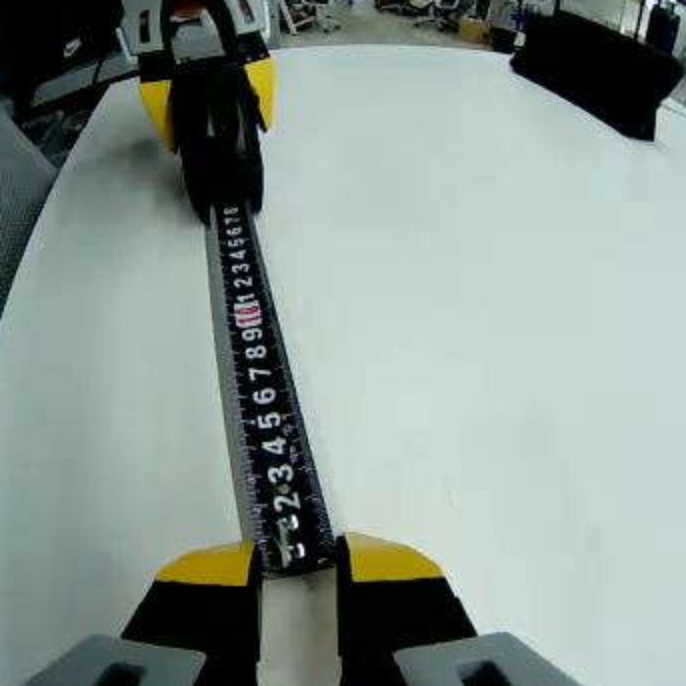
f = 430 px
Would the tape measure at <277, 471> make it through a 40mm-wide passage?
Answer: yes
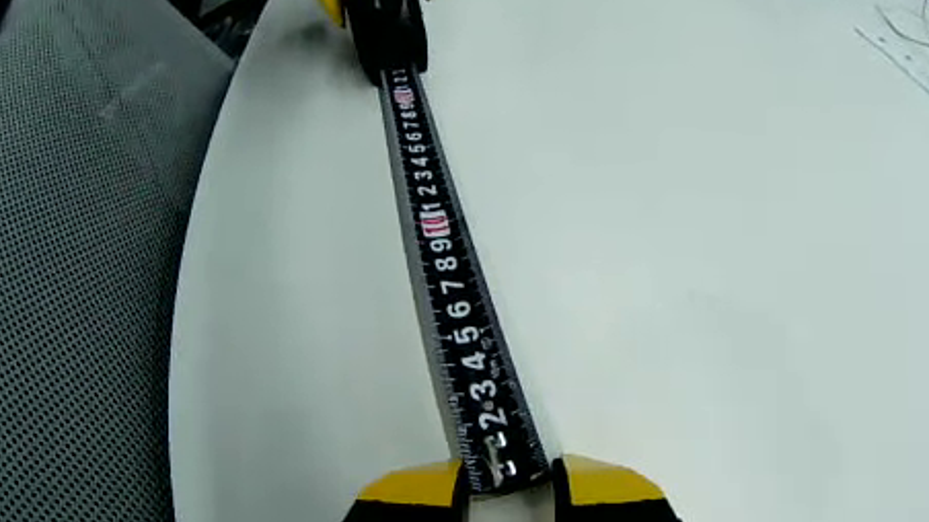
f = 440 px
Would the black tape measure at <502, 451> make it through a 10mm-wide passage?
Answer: no
